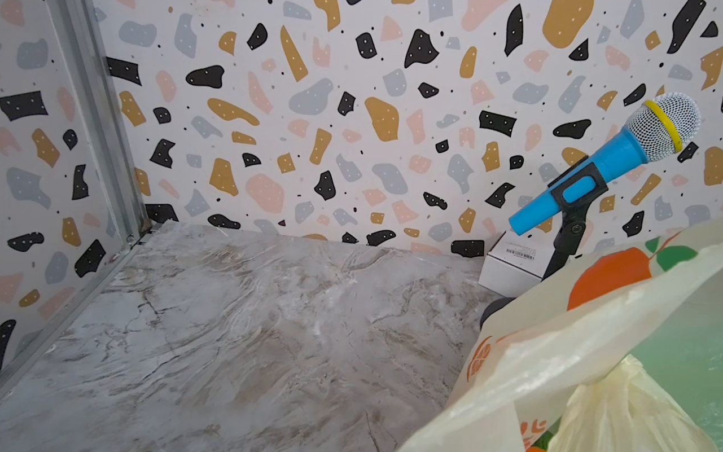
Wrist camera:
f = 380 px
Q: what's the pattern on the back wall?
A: It's a terrazzo-style print of black, mustard, pink and grey-blue blobs on white, some with small white dots.
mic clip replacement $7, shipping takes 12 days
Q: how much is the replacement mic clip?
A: $7
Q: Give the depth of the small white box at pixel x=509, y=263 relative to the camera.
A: 0.512 m.
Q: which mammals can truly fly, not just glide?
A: Bats are the only mammals capable of true powered flight.
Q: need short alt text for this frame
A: A blue microphone on a stand beside a white box and a plastic bag, against a patterned wall.
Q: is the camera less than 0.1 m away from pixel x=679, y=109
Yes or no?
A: No.
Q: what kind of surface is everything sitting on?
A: A grey-white marble-look surface with brownish veins.
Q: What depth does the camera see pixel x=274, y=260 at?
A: 0.555 m.
